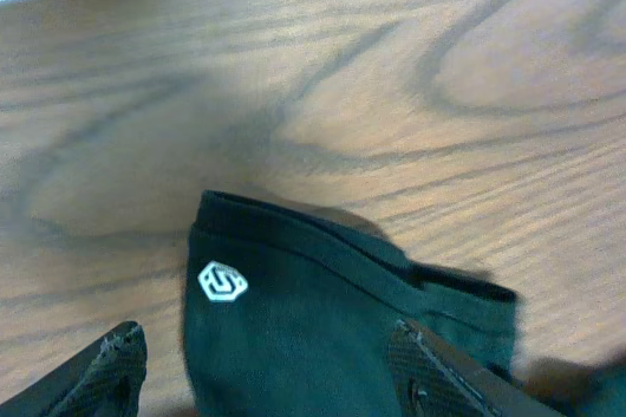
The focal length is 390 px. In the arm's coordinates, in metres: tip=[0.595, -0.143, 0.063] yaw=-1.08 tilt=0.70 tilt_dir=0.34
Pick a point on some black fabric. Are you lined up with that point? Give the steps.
Black fabric: pixel (285, 346)
Spot straight below the gripper: (245, 321)
Error right in the image: about 0.017 m
Error up in the image: about -0.010 m
Image right, in the arm's axes = (cos(yaw), sin(yaw)) = (cos(-1.08), sin(-1.08)) = (0.471, -0.882)
Image up, in the arm's axes = (-sin(yaw), cos(yaw)) = (0.882, 0.471)
Move = error right * image right + error up * image up = 0.017 * (0.471, -0.882) + (-0.010) * (0.882, 0.471) = (-0.001, -0.020) m
New position = tip + move = (0.595, -0.143) + (-0.001, -0.020) = (0.594, -0.163) m
Length of the move = sqrt((-0.001)^2 + (-0.020)^2) = 0.02002 m
Lined up (within 0.02 m)? 0.02002 >= 0.02, so no
